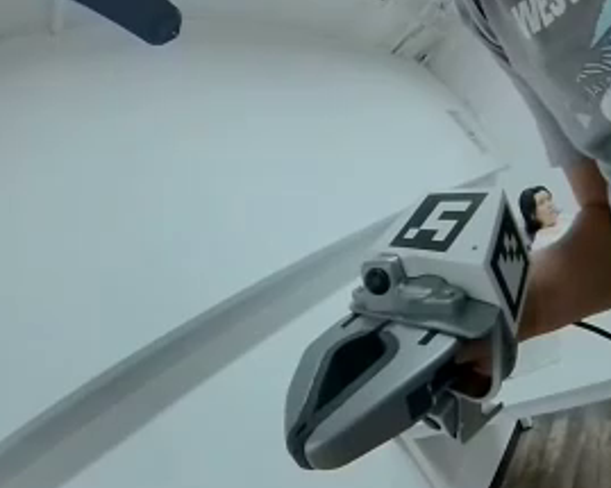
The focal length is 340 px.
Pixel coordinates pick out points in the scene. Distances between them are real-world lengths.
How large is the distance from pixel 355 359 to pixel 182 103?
1.334 metres

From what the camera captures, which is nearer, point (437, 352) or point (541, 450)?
point (437, 352)

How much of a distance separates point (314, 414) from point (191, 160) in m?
1.115

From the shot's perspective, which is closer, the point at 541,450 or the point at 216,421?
the point at 216,421

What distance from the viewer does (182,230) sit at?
96.4 cm

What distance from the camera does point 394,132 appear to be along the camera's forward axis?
82.96 inches

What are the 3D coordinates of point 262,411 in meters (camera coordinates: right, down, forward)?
(-0.124, 0.475, 0.894)

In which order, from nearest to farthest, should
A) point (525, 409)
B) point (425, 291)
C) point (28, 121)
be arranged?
point (425, 291) → point (525, 409) → point (28, 121)

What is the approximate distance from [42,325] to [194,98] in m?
1.025

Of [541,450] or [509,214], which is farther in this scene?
[541,450]

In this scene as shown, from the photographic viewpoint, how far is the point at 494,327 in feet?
0.573

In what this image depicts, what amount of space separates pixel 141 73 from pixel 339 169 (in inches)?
34.38

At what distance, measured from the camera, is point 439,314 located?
0.194m

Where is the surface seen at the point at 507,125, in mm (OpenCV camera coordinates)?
(2039, -1327, 3484)

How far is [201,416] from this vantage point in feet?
2.631

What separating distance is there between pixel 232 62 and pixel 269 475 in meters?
1.733

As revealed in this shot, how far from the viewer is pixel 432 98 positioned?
118.91 inches

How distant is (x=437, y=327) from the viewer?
18.7cm

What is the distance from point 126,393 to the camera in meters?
0.742

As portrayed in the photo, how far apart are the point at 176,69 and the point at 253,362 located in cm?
122.3

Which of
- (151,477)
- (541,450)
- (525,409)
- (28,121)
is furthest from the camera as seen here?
(541,450)

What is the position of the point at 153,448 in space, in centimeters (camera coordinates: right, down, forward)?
(-38.8, 48.8, 69.7)

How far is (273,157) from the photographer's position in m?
1.363
